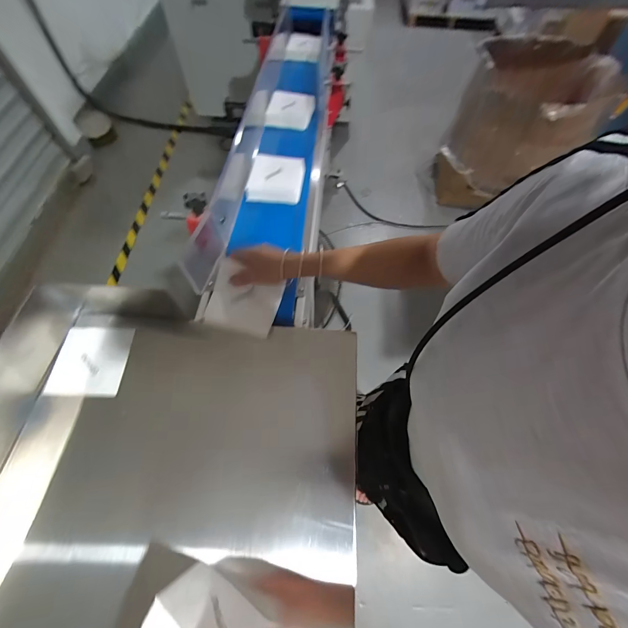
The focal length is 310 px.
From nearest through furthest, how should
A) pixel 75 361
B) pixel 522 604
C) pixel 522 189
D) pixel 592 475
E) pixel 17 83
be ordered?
pixel 592 475, pixel 522 604, pixel 522 189, pixel 75 361, pixel 17 83

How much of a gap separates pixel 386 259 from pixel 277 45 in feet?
3.263

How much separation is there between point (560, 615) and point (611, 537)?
6.0cm

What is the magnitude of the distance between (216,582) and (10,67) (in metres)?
2.412

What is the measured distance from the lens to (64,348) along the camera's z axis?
520mm

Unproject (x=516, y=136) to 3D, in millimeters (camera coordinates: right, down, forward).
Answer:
(991, -869, 1502)

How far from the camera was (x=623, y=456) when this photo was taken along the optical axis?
0.159 meters

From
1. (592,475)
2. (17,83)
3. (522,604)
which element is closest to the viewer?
(592,475)

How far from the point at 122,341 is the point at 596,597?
24.42 inches

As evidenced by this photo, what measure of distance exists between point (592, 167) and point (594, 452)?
0.175m

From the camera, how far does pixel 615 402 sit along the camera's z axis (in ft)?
0.544

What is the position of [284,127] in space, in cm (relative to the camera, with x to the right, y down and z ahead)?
(-8.3, -53.2, 87.1)

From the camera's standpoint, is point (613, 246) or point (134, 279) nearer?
point (613, 246)

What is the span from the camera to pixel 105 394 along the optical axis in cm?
49.0

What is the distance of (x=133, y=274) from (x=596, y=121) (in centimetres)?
239.9

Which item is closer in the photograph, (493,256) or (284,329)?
(493,256)

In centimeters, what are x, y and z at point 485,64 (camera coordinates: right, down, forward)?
(80.1, -116.6, 143.3)

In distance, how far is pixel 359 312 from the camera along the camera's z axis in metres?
1.494

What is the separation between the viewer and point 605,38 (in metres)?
1.562

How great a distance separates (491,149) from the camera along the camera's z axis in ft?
5.035

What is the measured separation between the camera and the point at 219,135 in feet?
7.179

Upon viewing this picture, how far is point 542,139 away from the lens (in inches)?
54.32

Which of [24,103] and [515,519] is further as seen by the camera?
[24,103]
